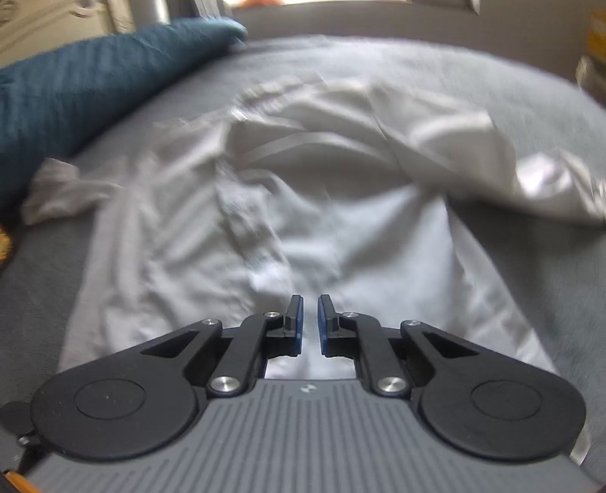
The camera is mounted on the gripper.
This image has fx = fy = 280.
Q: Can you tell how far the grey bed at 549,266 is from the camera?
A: Roughly 18.8 cm.
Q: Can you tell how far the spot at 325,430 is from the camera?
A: Roughly 4.3 cm.
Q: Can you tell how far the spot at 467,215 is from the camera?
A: Roughly 23.3 cm.
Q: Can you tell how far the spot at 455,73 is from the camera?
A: Roughly 49.9 cm.
